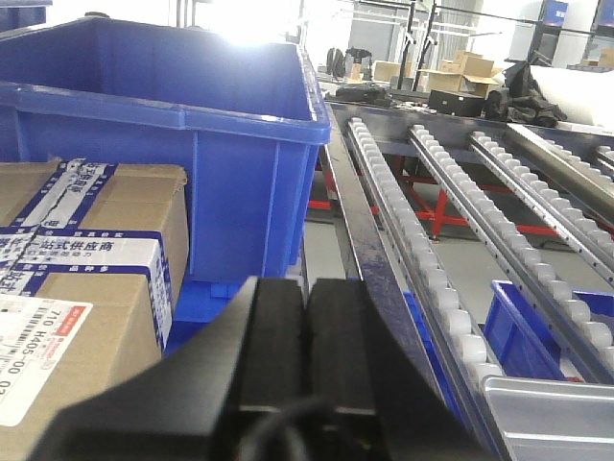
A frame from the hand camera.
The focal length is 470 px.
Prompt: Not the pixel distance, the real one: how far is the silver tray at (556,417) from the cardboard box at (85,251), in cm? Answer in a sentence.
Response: It comes to 34.6 cm.

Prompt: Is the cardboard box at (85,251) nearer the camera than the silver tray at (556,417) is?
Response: yes

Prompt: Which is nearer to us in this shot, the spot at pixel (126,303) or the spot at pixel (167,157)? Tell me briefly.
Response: Going with the spot at pixel (126,303).

